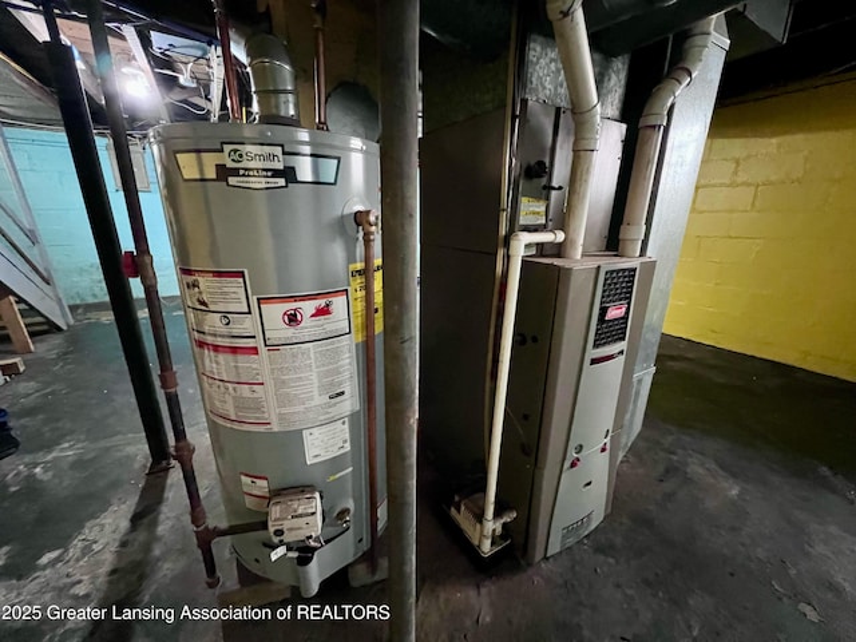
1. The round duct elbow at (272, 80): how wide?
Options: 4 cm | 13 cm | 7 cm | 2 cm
13 cm
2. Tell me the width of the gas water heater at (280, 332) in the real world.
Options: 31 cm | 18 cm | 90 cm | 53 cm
53 cm
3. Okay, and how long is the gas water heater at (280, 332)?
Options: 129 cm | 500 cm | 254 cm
129 cm
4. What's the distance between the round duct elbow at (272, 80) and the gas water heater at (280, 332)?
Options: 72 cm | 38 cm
72 cm
